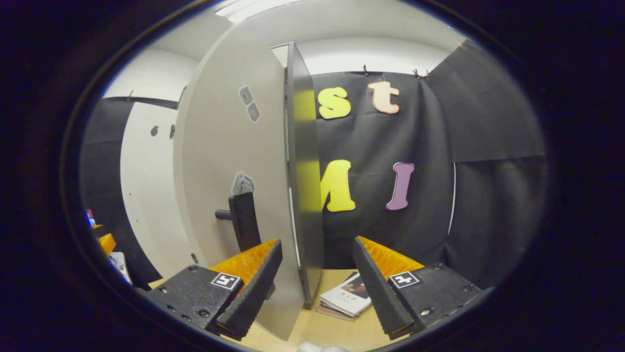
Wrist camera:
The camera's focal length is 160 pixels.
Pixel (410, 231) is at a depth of 75.2 cm.
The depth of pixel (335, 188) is 82.8 cm.
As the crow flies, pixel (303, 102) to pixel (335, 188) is 54.8 cm.
